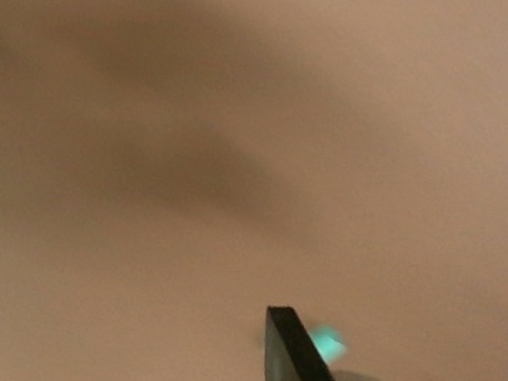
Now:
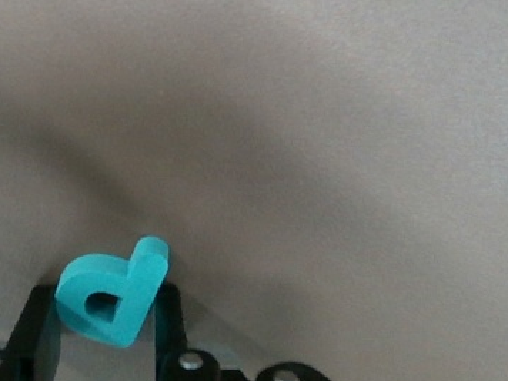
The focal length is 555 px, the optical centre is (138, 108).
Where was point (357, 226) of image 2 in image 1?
[474, 308]
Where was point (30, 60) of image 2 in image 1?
[301, 229]
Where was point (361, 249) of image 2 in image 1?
[475, 319]
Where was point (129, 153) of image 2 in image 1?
[348, 272]
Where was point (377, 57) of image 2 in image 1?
[494, 227]
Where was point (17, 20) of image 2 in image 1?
[297, 211]
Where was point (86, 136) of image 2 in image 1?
[326, 264]
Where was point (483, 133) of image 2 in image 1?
out of view
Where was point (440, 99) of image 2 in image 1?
out of view
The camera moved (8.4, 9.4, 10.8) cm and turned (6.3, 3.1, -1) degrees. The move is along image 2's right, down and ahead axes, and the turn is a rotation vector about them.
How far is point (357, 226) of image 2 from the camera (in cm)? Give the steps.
Same point in image 1: (474, 308)
Lens distortion: small
With the camera's turn undone = (474, 308) rotated by (-6.3, -3.1, 1) degrees = (445, 378)
Disparity in y = 378 - 226 = 152 px
Pixels from centre = 378 - 108 = 270 px
Depth = (focal length × move down - pixels from centre × move ahead) / disparity = (555 × 9.4 - 270 × 10.8) / 152 = (5217 - 2916) / 152 = 2301 / 152 = 15.1 cm
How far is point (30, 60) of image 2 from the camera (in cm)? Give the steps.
Same point in image 1: (301, 229)
Lens distortion: small
With the camera's turn undone = (301, 229) rotated by (-6.3, -3.1, 1) degrees = (271, 295)
Disparity in x = 271 - 30 = 241 px
Pixels from centre = 271 - 138 = 133 px
Depth = (focal length × move right - pixels from centre × move ahead) / disparity = (555 × 8.4 - 133 × 10.8) / 241 = (4662 - 1436.4) / 241 = 3225.6 / 241 = 13.4 cm
